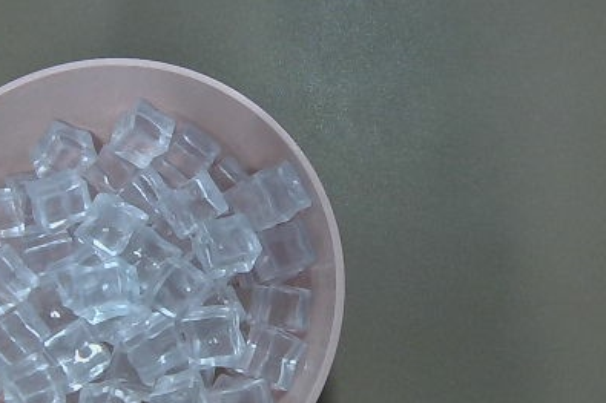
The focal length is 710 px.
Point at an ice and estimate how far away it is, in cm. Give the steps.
Pixel: (65, 147)
Edges: (33, 150), (92, 142)
Span in pixels = sqrt((92 - 33)**2 + (150 - 142)**2) = 60 px
Physical span ~ 2.8 cm
Distance from the camera = focal length * physical span / span in pixels = 710 * 2.8 / 60 = 33.1 cm
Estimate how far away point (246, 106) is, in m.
0.30
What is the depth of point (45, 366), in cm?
32.2
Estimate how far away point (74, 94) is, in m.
0.33
